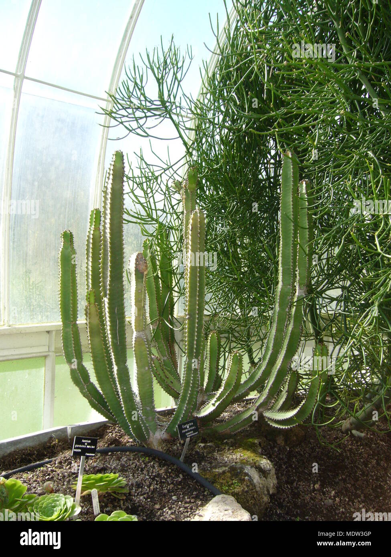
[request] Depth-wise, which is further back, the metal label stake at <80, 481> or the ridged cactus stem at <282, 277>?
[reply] The ridged cactus stem.
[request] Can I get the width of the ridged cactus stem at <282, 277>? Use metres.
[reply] ~0.07 m.
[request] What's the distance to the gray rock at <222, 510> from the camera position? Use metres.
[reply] ~2.36 m.
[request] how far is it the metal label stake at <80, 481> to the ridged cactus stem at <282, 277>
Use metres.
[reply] ~1.23 m.
